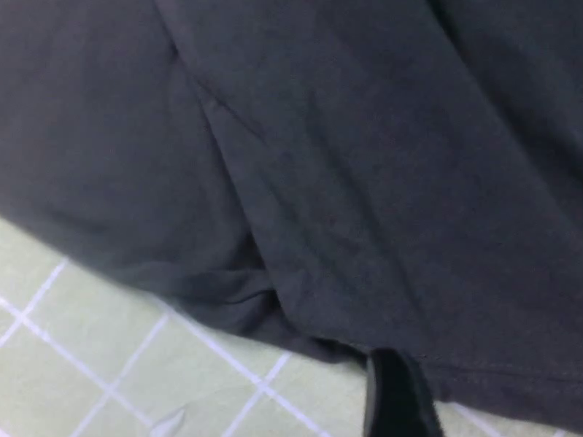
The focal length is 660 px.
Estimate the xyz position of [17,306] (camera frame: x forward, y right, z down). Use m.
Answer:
(0.273, -0.115, 0.037)

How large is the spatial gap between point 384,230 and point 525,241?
2.08 inches

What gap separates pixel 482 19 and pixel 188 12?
0.121m

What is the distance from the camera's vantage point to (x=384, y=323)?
25.7cm

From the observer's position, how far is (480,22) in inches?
10.59

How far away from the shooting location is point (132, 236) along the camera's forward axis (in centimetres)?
27.2

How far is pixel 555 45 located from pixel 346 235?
0.360 ft

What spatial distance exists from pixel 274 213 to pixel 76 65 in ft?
0.358

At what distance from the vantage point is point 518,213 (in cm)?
25.8

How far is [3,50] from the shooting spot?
28.9 centimetres

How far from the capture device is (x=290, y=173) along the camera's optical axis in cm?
26.9

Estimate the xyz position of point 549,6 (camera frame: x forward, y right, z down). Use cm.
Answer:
(26.6, 10.1, -8.4)

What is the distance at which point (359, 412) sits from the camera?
256 mm

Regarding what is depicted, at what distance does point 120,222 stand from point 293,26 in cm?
10.9

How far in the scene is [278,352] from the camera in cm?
26.1

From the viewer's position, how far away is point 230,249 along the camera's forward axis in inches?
10.53

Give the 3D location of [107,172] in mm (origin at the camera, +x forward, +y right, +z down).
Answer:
(277, -77, -19)

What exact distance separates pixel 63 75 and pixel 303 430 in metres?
0.179
